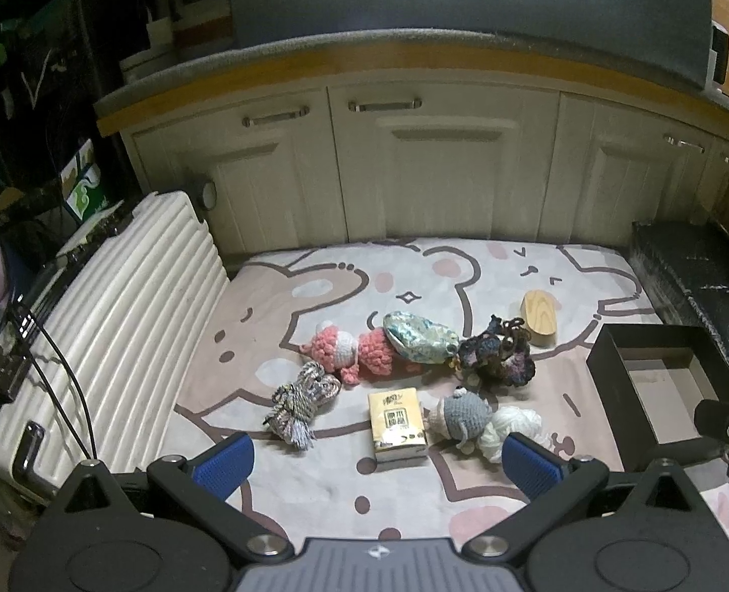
How far from the camera would you say point (674,221) is? [inches] Roughly is fine. Number only.

22

Find the distance between point (175,406) and the camera. [inches] Roughly is fine. Number only.

18

Find the depth of point (693,388). [inches] Roughly is fine. Number only.

15

What's the depth of point (578,431) in this frame? [inches] Roughly is fine. Number only.

14

Point (543,268): how much farther than point (347,449)? [inches] Roughly is fine. Number only.

8

What distance separates point (347,449) from point (543,268)? [inches] Roughly is fine. Number only.

17

